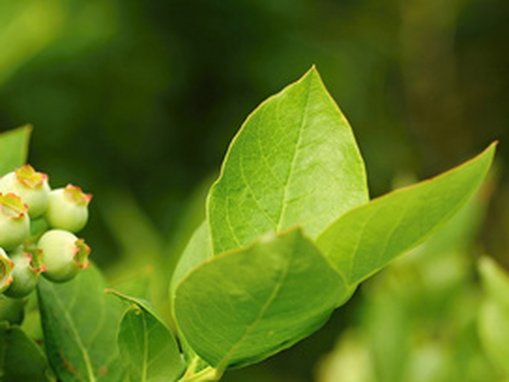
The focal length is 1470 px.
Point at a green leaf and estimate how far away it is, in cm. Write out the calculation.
Location: (287, 169)
Opposite edges: (216, 253), (339, 111)
Size in the image = sqrt((339 - 216)^2 + (253 - 111)^2) = 188 px
True size ≈ 3.1 cm
Depth = focal length * true size / size in the image = 1470 * 3.1 / 188 = 24.2 cm
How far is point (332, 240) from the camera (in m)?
0.229
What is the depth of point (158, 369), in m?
0.249
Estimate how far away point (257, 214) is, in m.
0.242
